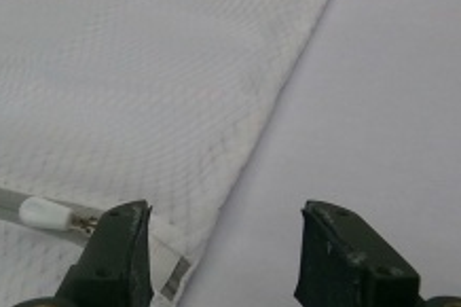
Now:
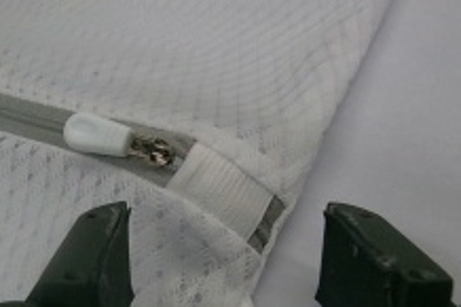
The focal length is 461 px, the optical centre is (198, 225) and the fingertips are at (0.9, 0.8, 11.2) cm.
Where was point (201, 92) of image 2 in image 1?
[128, 177]
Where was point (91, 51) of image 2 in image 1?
[41, 144]
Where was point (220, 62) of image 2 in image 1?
[145, 152]
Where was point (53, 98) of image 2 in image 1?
[10, 183]
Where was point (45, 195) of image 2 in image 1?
[3, 262]
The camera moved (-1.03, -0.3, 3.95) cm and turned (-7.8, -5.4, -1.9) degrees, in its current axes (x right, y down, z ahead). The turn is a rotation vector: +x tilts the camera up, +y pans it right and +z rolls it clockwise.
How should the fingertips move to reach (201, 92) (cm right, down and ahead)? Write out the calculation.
Match in image 1: (128, 177)
Lens distortion: small
Corrected for the turn = (128, 177) rotated by (7.8, 5.4, 1.9) degrees = (174, 111)
Shift in x = 174 - 201 = -27 px
Pixels from centre = 174 - 198 = -24 px
Depth = (focal length * move right - pixels from centre * move ahead) / shift = (461 * (-1.03) - (-24) * 3.95) / (-27) = (-474.83 - (-94.8)) / (-27) = -380.03 / (-27) = 14.1 cm
Right of the camera = (x - centre x) * depth / focal length = (201 - 198) * 14.1 / 461 = 0.1 cm
Down from the camera = (y - centre y) * depth / focal length = (92 - 225) * 14.1 / 461 = -4.1 cm
From the fingertips = (right, down, depth) - fingertips = (0.1, -4.1, 14.1) - (0.9, 0.8, 11.2) = (-0.8, -4.9, 2.9) cm
Is that point where the fingertips would close? no
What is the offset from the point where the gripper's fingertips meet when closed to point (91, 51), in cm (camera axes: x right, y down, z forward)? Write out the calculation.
Match in image 1: (41, 144)
Lens distortion: small
Corrected for the turn = (41, 144) rotated by (7.8, 5.4, 1.9) degrees = (87, 76)
Shift in y = 76 - 51 = 25 px
Pixels from centre = 76 - 225 = -149 px
Depth = (focal length * move down - pixels from centre * move ahead) / shift = (461 * (-0.3) - (-149) * 3.95) / 25 = (-138.3 - (-588.55)) / 25 = 450.25 / 25 = 18.0 cm
Right of the camera = (x - centre x) * depth / focal length = (91 - 198) * 18.0 / 461 = -4.2 cm
Down from the camera = (y - centre y) * depth / focal length = (51 - 225) * 18.0 / 461 = -6.8 cm
From the fingertips = (right, down, depth) - fingertips = (-4.2, -6.8, 18.0) - (0.9, 0.8, 11.2) = (-5.1, -7.6, 6.8) cm
Is that point where the fingertips would close? no
